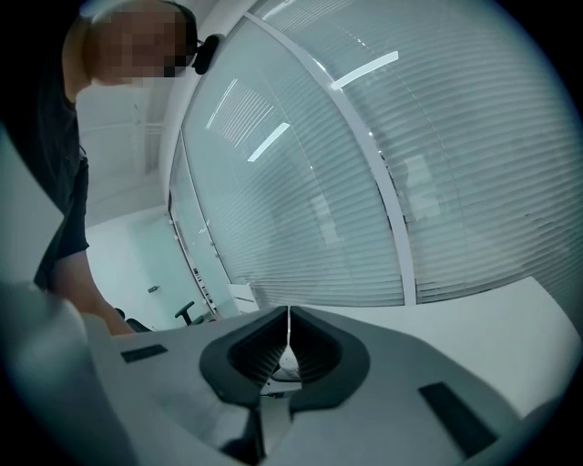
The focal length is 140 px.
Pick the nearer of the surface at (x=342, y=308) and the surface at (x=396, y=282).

The surface at (x=396, y=282).

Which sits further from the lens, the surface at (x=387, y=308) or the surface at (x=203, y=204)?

The surface at (x=203, y=204).

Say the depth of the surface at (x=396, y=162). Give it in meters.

About 0.250 m.

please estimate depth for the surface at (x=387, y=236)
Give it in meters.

About 0.310 m.

